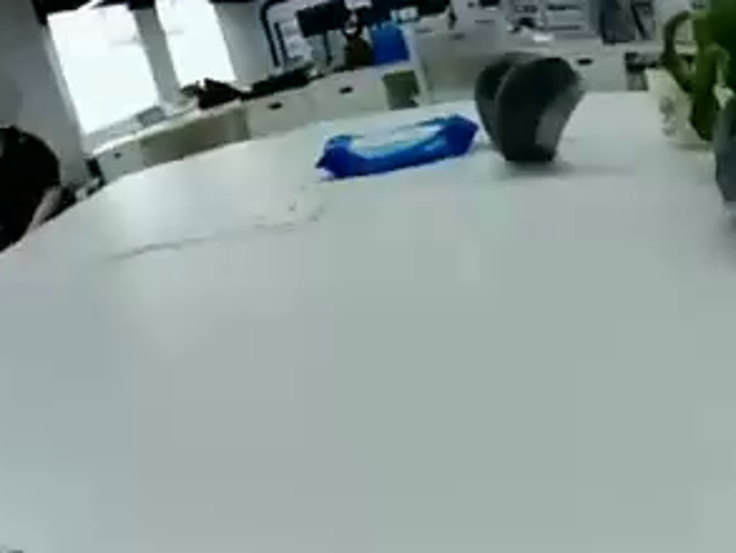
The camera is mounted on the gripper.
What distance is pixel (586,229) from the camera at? The depth is 0.332 m.
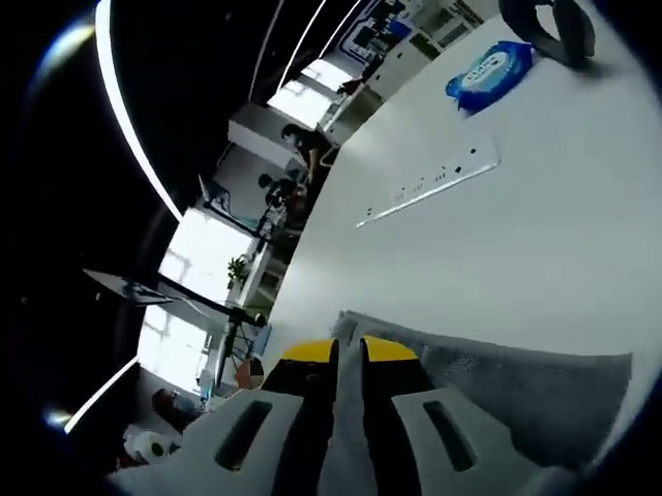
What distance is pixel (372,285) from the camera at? The depth is 0.300 m.
